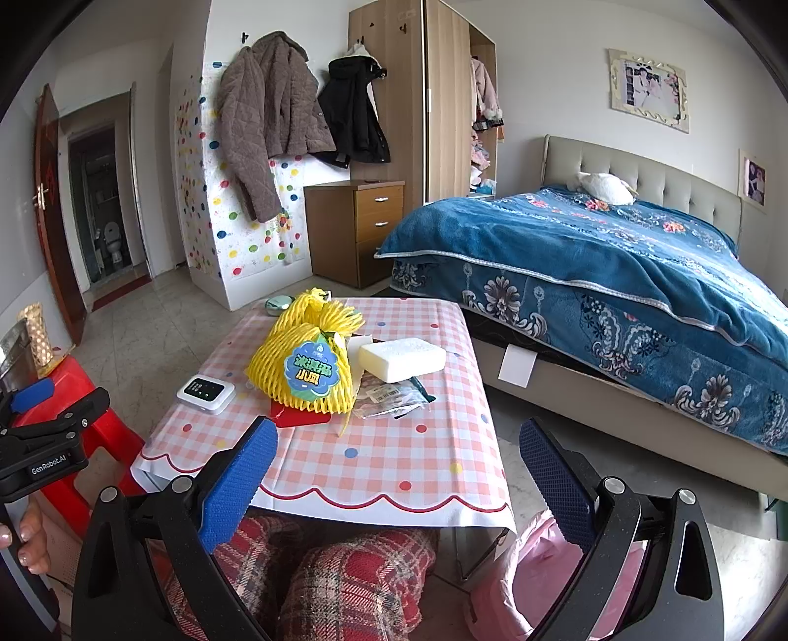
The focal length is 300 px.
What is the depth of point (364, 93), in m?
1.363
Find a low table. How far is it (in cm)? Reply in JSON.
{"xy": [394, 458], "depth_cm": 31.5}
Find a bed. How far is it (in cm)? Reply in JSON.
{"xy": [615, 276], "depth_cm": 48.8}
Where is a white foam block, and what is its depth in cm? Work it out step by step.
Location: (401, 357)
Endpoints: (360, 366), (446, 353)
Apparent size = sqrt((446 - 360)^2 + (366 - 353)^2) = 87 px
Physical size ≈ 11.6 cm
Depth = focal length * physical size / apparent size = 300 * 11.6 / 87 = 40.0 cm
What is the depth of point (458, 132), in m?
1.657
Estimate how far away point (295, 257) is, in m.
1.752
